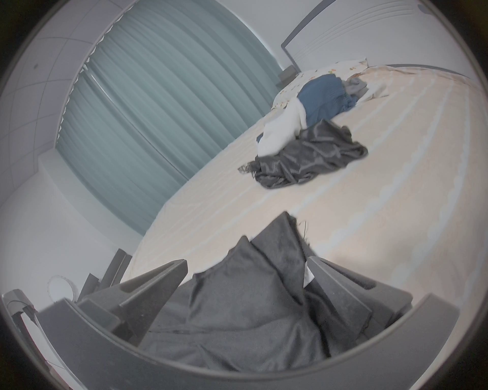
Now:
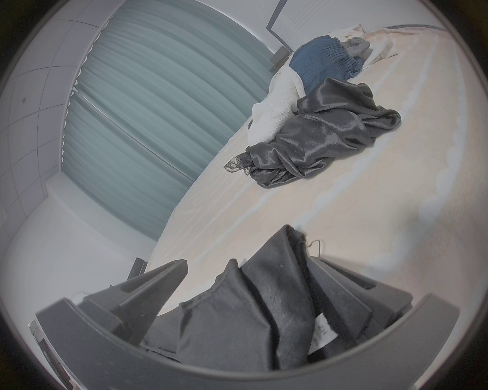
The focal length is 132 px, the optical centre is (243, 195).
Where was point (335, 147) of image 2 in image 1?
[320, 166]
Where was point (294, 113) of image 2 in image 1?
[296, 137]
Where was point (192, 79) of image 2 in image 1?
[201, 80]
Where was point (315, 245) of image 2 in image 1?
[302, 224]
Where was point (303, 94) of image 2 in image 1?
[305, 125]
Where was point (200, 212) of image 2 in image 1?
[202, 206]
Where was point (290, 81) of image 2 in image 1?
[296, 111]
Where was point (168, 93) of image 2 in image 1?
[176, 89]
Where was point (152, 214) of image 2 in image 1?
[141, 206]
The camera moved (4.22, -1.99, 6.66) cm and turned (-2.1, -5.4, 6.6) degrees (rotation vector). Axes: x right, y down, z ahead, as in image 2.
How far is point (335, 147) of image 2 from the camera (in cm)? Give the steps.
In image 1: (320, 166)
Lens distortion: too large to triangulate
Estimated depth ≈ 12.0 cm
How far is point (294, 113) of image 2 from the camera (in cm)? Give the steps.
In image 1: (296, 137)
Lens distortion: too large to triangulate
Estimated depth ≈ 19.2 cm
